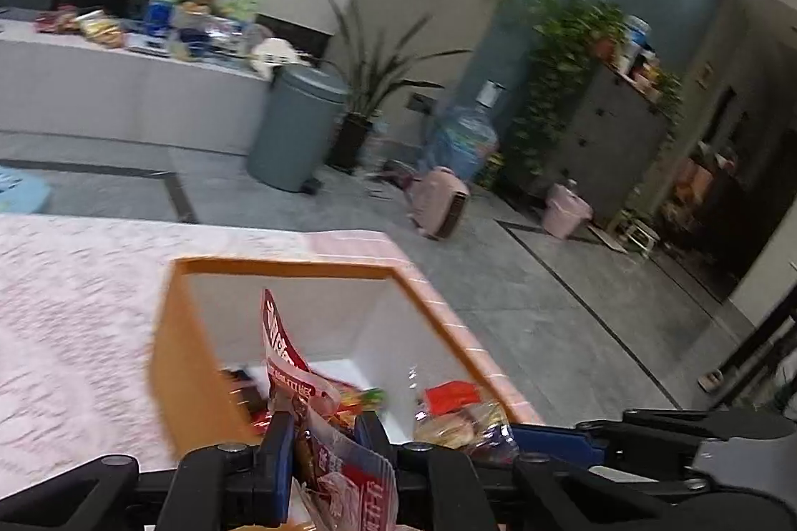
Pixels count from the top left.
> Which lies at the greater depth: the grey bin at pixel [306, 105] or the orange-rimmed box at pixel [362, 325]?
Between the grey bin at pixel [306, 105] and the orange-rimmed box at pixel [362, 325], the one lying at greater depth is the grey bin.
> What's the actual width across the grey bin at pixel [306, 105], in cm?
Side to side, the width of the grey bin at pixel [306, 105] is about 23.5 cm.
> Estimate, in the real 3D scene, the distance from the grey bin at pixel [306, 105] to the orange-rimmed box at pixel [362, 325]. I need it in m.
distance from the grey bin at pixel [306, 105] to the orange-rimmed box at pixel [362, 325] is roughly 1.253 m
